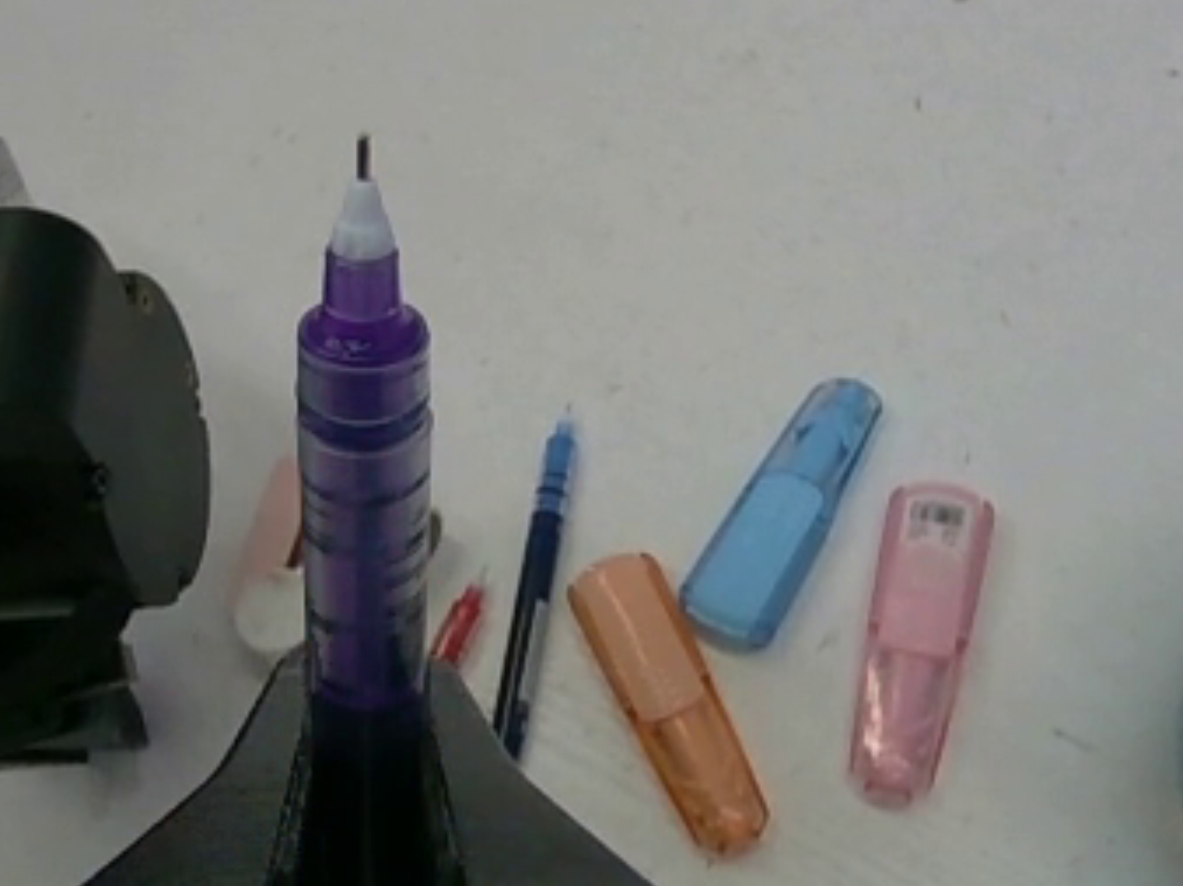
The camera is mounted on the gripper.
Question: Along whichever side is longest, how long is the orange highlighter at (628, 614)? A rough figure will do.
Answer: 3 inches

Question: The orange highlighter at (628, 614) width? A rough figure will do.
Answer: 1 inch

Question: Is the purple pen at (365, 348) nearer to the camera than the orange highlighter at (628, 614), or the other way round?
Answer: The purple pen

